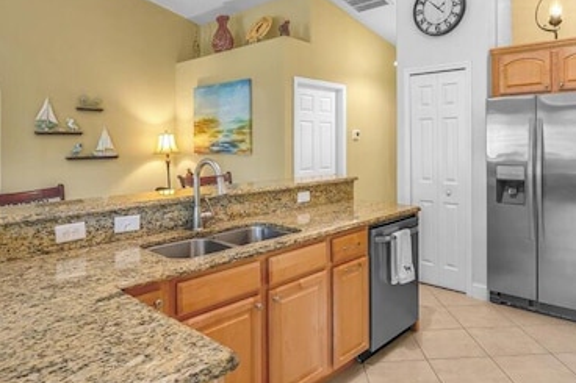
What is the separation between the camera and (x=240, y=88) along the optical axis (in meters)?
5.10

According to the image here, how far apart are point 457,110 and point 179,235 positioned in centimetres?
249

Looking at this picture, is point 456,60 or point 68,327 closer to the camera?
point 68,327

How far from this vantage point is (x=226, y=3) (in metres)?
5.34

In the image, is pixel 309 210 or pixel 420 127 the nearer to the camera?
pixel 309 210

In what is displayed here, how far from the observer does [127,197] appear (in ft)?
7.82

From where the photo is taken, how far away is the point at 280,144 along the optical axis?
4765 mm

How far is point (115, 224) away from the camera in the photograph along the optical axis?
2.09 metres

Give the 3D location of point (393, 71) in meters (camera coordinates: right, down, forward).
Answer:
(1.56, -1.77, 6.02)

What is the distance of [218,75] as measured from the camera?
5462mm

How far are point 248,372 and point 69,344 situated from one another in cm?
98

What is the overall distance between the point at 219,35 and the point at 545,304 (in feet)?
15.0

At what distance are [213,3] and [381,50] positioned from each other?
2343 millimetres

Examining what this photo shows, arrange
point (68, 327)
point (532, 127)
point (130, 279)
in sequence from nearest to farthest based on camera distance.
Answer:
point (68, 327)
point (130, 279)
point (532, 127)

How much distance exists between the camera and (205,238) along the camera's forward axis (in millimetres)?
2232

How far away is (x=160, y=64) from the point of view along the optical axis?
5.95 meters

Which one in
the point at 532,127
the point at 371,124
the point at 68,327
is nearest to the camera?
the point at 68,327

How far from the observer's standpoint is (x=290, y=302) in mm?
2079

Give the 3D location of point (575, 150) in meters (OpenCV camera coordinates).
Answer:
(2.01, -0.28, 2.83)

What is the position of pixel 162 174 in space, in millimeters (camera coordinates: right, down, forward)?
(-1715, -270, 6142)

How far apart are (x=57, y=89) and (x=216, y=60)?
1866mm

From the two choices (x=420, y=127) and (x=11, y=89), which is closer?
(x=420, y=127)

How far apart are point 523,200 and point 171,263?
2605mm
